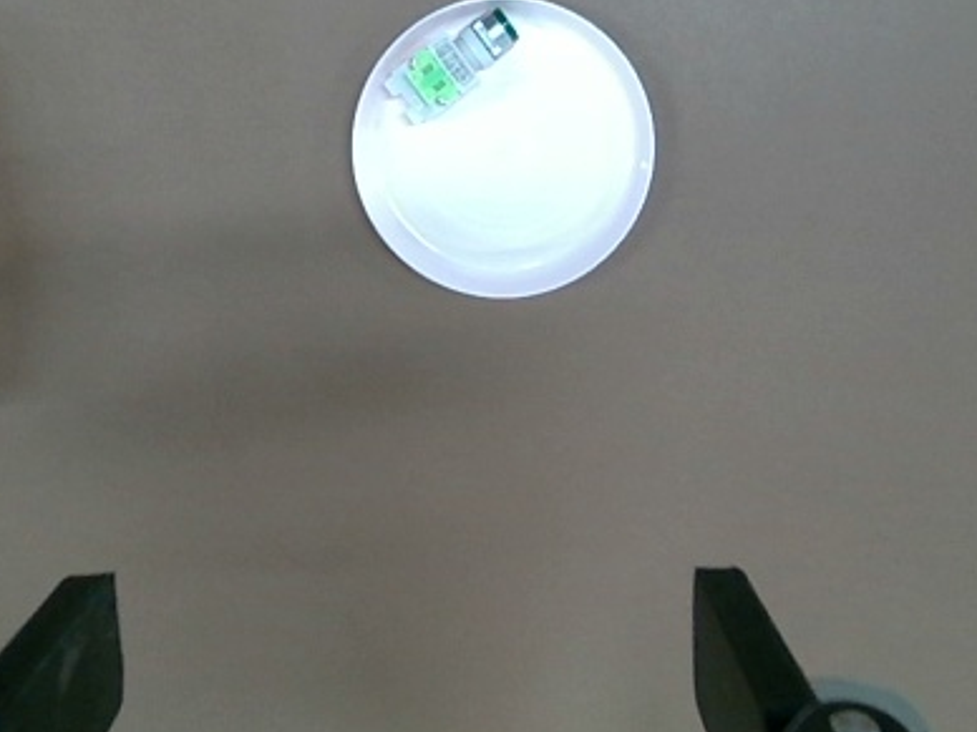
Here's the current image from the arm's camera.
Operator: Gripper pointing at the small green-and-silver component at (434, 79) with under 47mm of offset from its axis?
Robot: No.
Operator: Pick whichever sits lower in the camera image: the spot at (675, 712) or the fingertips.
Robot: The spot at (675, 712) is lower in the camera image.
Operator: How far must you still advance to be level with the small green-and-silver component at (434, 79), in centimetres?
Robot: 42.9cm or so.
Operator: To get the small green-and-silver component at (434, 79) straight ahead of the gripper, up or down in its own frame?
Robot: Shift up.
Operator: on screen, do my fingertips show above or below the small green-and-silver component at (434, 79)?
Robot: The fingertips appear below the small green-and-silver component at (434, 79) in the image.
